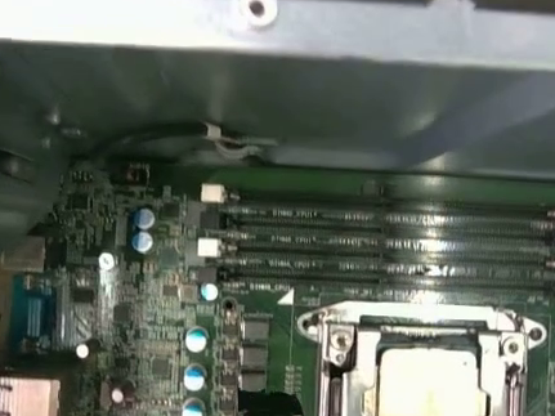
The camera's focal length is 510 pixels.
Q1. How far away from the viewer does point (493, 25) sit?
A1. 6.4 centimeters.

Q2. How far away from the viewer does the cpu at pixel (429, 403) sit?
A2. 20.6 centimeters.

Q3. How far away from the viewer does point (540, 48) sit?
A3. 6.4 centimeters.

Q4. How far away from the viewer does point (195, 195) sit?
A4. 20.9 centimeters.

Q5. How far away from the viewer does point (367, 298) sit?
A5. 21.3 centimeters.

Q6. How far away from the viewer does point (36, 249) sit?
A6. 17.7 centimeters.

